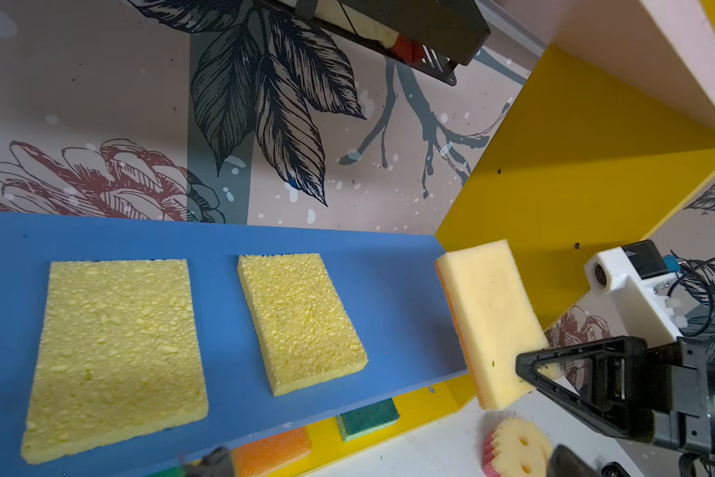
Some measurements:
Please estimate the real-world length of the pale sponge @ (x=117, y=387), taking its longest visible dimension. Measure in mm. Answer in JSON. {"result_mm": 116}
Which has the larger depth value, the yellow sponge @ (x=499, y=330) or the green sponge @ (x=357, y=423)? Answer in JSON. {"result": "green sponge"}
What distance separates the pale sponge @ (x=117, y=387) from the green sponge @ (x=357, y=423) (mm)? Answer in JSON. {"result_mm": 237}
Please identify which of the orange-backed sponge @ (x=263, y=456) and the pale sponge @ (x=117, y=387) is nearest the camera. Answer in JSON. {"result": "pale sponge"}
